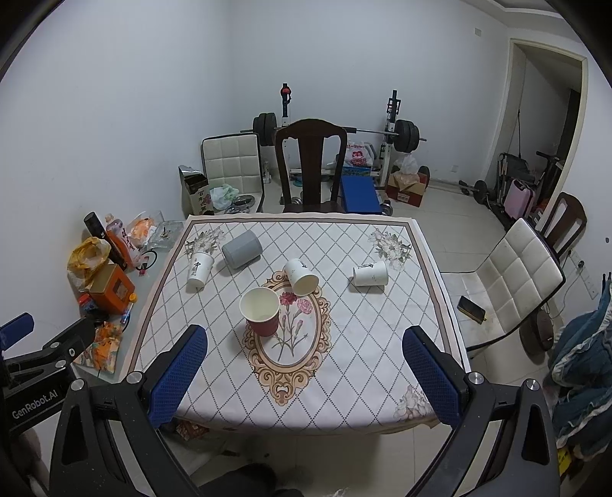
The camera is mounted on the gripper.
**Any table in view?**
Yes.

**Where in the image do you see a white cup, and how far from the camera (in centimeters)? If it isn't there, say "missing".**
x=301, y=276, 60 centimetres

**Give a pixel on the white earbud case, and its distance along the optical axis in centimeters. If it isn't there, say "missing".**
missing

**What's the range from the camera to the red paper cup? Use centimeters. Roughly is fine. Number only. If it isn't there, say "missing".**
51

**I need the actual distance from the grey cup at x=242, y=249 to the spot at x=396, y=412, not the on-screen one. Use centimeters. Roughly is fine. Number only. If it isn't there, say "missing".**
59

